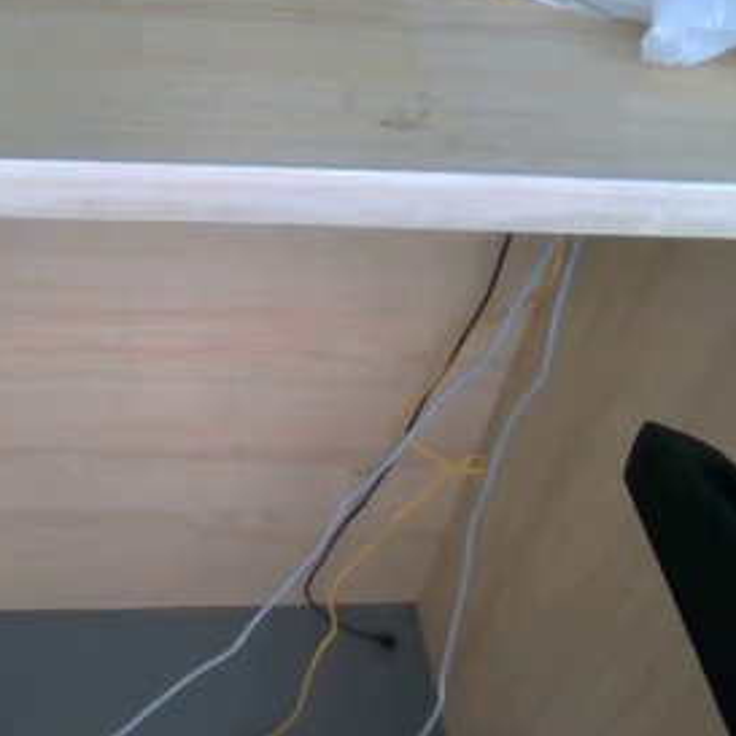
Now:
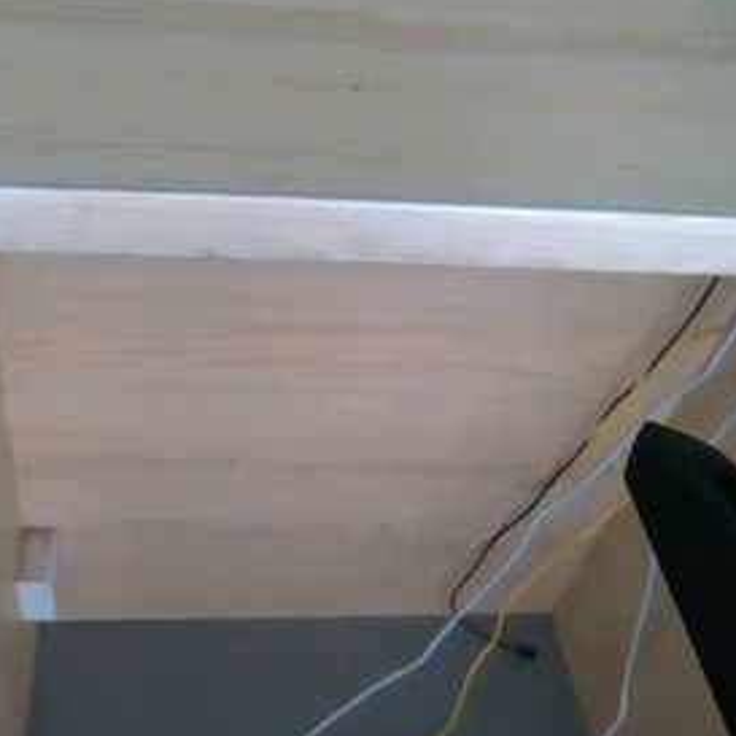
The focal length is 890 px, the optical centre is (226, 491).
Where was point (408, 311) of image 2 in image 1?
[198, 295]
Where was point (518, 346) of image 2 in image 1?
[319, 330]
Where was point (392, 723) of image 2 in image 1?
[239, 712]
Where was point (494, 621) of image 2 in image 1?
[355, 611]
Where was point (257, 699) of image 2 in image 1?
[105, 687]
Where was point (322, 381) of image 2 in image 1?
[126, 367]
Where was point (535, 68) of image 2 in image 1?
out of view
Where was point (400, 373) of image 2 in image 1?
[204, 358]
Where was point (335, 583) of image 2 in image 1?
[188, 572]
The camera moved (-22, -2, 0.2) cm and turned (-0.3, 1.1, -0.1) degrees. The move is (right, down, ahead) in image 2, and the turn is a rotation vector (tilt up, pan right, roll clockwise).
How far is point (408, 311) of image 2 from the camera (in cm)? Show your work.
Match in image 1: (198, 295)
Lens distortion: small
With the camera's turn undone = (198, 295) rotated by (0.3, -1.1, 0.1) degrees = (181, 290)
Parallax in x = 181 - 408 = -227 px
Pixels from centre = 181 - 226 = -45 px
Depth = (focal length · move right - pixels from centre · move ahead) / parallax = (890 · (-22) - (-45) · 0.2) / (-227) = (-19580 - (-9)) / (-227) = -19571 / (-227) = 86.2 cm
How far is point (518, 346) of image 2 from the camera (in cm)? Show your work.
Match in image 1: (319, 330)
Lens distortion: small
With the camera's turn undone = (319, 330) rotated by (0.3, -1.1, 0.1) degrees = (302, 326)
Parallax in x = 302 - 518 = -216 px
Pixels from centre = 302 - 226 = 76 px
Depth = (focal length · move right - pixels from centre · move ahead) / parallax = (890 · (-22) - 76 · 0.2) / (-216) = (-19580 - 15.2) / (-216) = -19595.2 / (-216) = 90.7 cm
